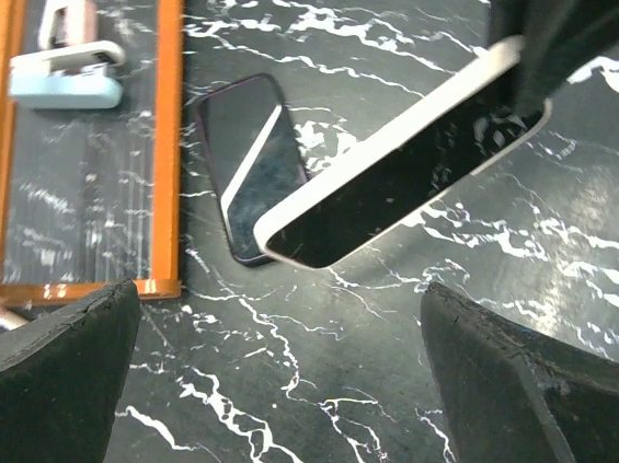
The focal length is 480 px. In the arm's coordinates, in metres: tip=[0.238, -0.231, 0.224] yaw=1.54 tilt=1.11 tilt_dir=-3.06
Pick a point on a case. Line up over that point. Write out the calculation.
Case: pixel (400, 161)
Where the gripper would land: (346, 315)
Error right in the picture ~ 0.041 m
Error up in the picture ~ 0.061 m
Picture right, in the arm's axes = (cos(yaw), sin(yaw)) = (cos(1.54), sin(1.54)) = (0.031, 1.000)
Picture up, in the arm's axes = (-sin(yaw), cos(yaw)) = (-1.000, 0.031)
Move = error right * picture right + error up * picture up = 0.041 * (0.031, 1.000) + 0.061 * (-1.000, 0.031) = (-0.060, 0.043) m
Target = tip + move = (0.238, -0.231) + (-0.060, 0.043) = (0.178, -0.188) m
Length of the move = sqrt((-0.060)**2 + 0.043**2) = 0.074 m
Lined up already (within 0.02 m)? 0.074 >= 0.02, so no
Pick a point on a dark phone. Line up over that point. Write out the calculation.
Dark phone: pixel (252, 166)
Where the gripper would land: (346, 315)
Error right in the picture ~ -0.070 m
Error up in the picture ~ 0.116 m
Picture right, in the arm's axes = (cos(yaw), sin(yaw)) = (cos(1.54), sin(1.54)) = (0.031, 1.000)
Picture up, in the arm's axes = (-sin(yaw), cos(yaw)) = (-1.000, 0.031)
Move = error right * picture right + error up * picture up = -0.070 * (0.031, 1.000) + 0.116 * (-1.000, 0.031) = (-0.118, -0.066) m
Target = tip + move = (0.238, -0.231) + (-0.118, -0.066) = (0.120, -0.297) m
Length of the move = sqrt((-0.118)**2 + (-0.066)**2) = 0.135 m
Lined up already (within 0.02 m)? 0.135 >= 0.02, so no
